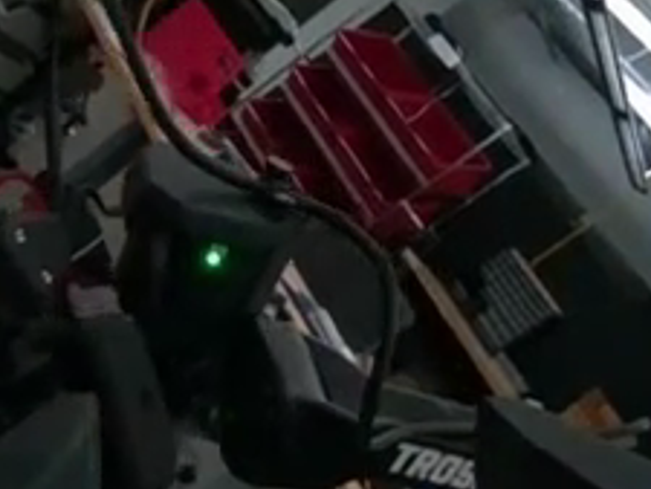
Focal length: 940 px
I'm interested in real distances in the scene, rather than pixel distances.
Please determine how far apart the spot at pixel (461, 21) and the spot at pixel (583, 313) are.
Somewhere around 1.93 m.
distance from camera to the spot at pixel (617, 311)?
About 5.57 m from the camera.
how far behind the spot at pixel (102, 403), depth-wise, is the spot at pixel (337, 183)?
My estimate is 5.62 m.
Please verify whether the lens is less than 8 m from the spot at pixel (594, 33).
yes
